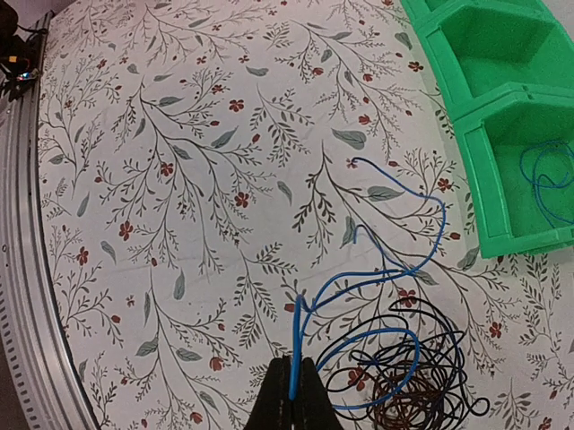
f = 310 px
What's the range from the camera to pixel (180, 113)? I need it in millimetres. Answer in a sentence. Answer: Along the camera's viewing axis, pixel (180, 113) is 305 mm out.
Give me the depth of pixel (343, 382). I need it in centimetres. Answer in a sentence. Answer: From the viewpoint of this photo, pixel (343, 382) is 21.3 cm away.
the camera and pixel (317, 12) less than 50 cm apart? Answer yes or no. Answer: yes
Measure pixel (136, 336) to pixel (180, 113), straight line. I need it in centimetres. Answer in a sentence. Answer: Measured point to point, pixel (136, 336) and pixel (180, 113) are 23.1 cm apart.
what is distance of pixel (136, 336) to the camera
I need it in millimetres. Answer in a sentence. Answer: Pixel (136, 336) is at a depth of 241 mm.
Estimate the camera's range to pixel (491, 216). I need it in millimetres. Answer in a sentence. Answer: The camera is separated from pixel (491, 216) by 201 mm.
